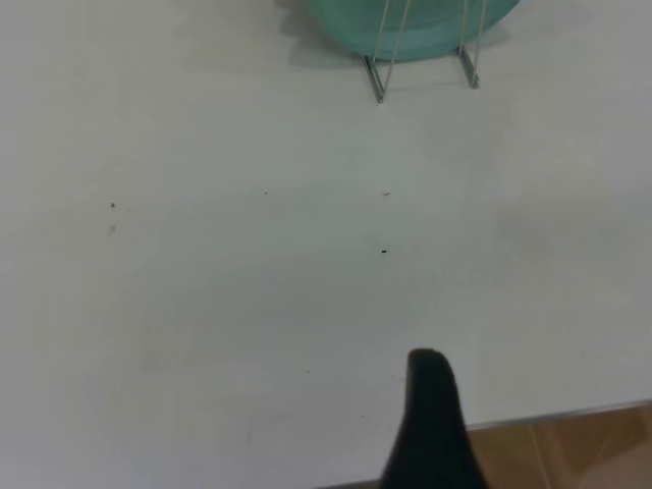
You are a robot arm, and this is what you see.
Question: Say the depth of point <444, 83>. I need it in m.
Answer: 0.548 metres

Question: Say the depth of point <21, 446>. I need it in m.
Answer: 0.406 metres

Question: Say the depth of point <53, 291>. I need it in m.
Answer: 0.456 metres

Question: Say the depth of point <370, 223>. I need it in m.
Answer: 0.482 metres

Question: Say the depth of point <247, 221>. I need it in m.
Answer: 0.482 metres

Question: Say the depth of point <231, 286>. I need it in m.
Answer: 0.457 metres

